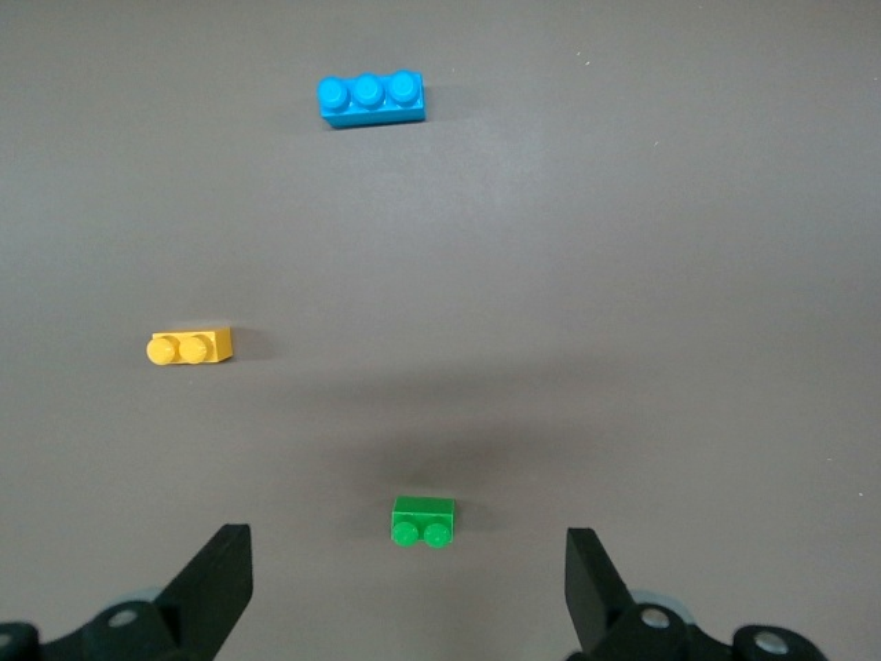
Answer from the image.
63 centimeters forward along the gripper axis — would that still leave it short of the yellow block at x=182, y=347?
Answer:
no
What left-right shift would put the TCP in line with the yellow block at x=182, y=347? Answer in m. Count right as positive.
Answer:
-0.240
